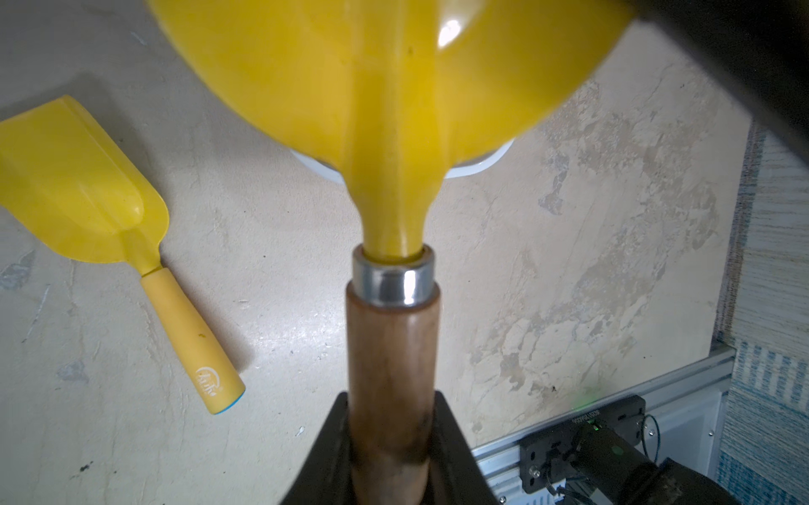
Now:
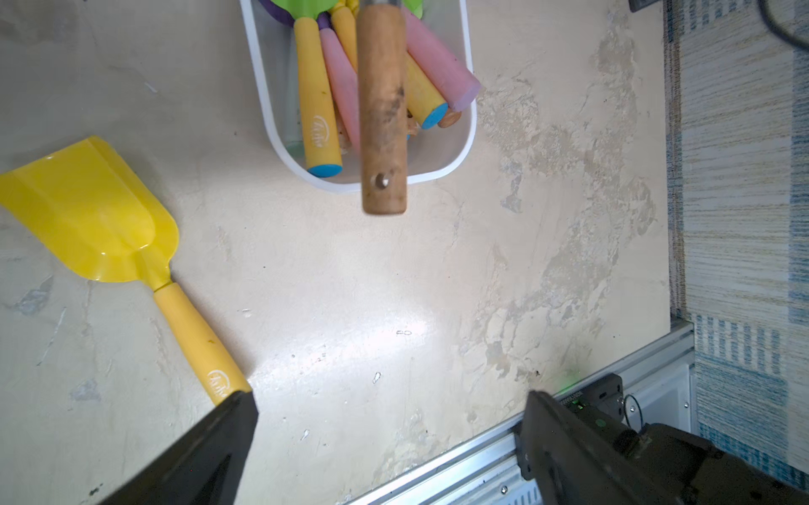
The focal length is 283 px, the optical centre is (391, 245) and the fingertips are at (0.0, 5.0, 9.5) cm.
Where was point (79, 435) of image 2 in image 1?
[68, 414]
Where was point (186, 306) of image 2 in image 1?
[176, 295]
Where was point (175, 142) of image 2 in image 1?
[166, 106]
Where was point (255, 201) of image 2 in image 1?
[257, 182]
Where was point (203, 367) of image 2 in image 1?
[192, 362]
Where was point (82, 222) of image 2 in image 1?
[60, 195]
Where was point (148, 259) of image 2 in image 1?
[136, 240]
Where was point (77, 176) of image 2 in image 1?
[51, 142]
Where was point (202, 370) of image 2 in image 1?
[190, 366]
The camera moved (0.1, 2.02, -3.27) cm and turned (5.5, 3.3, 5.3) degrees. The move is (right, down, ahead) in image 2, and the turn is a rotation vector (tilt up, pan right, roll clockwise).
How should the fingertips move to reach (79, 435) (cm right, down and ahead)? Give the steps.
Match in image 1: (68, 414)
Lens distortion: small
Without the rotation = (68, 414) rotated by (-5.5, -3.3, -5.3) degrees = (22, 503)
Disparity in y = 503 - 435 = 68 px
Pixels from centre = 503 - 245 = 258 px
Depth = (focal length * move down - pixels from centre * move ahead) / disparity = (283 * 2.02 - 258 * (-3.27)) / 68 = (571.66 - (-843.66)) / 68 = 1415.32 / 68 = 20.8 cm
Right of the camera: about -23.0 cm
Down from the camera: about 13.2 cm
Offset = (right, down, depth) - fingertips = (-23.0, 13.2, 20.8) - (0.0, 5.0, 9.5) = (-23.0, 8.2, 11.3) cm
If I closed now, would that point be between the fingertips? no
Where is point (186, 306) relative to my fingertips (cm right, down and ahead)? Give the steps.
Match in image 1: (176, 295)
Lens distortion: small
Without the rotation = (176, 295) rotated by (-5.5, -3.3, -5.3) degrees = (150, 349)
Disparity in y = 349 - 306 = 43 px
Pixels from centre = 349 - 245 = 104 px
Depth = (focal length * move down - pixels from centre * move ahead) / disparity = (283 * 2.02 - 104 * (-3.27)) / 43 = (571.66 - (-340.08)) / 43 = 911.74 / 43 = 21.2 cm
Right of the camera: about -15.3 cm
Down from the camera: about 4.4 cm
Offset = (right, down, depth) - fingertips = (-15.3, 4.4, 21.2) - (0.0, 5.0, 9.5) = (-15.3, -0.6, 11.7) cm
If I closed now, would that point be between the fingertips? no
